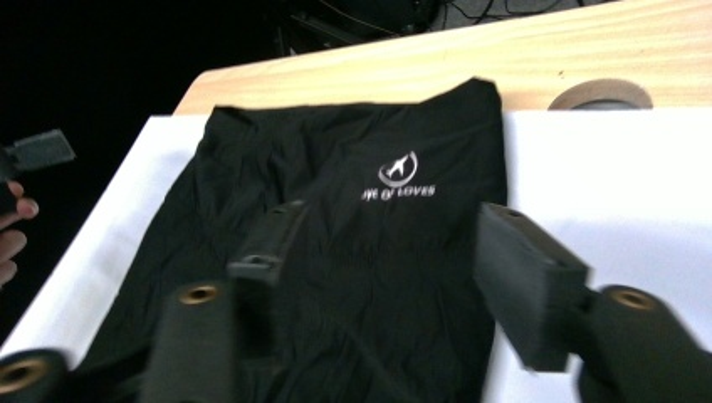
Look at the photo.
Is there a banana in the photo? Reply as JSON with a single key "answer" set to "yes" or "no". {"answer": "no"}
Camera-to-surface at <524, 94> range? 0.23 meters
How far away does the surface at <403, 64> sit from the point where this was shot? 0.31 meters
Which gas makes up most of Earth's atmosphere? Nitrogen
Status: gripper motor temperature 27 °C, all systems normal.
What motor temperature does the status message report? 27 °C
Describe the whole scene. A piece of dark cloth with a pale printed emblem lies spread over a white surface on a light wooden table. Blurry dark gripper parts with brass-coloured fittings fill the lower foreground. At the left edge, someone's fingers are near a dark object, and cables can be seen in the dim background.
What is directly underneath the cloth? The cloth is lying on a white surface.
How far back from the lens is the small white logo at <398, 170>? 0.21 meters
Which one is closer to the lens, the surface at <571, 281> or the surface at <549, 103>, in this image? The surface at <571, 281>
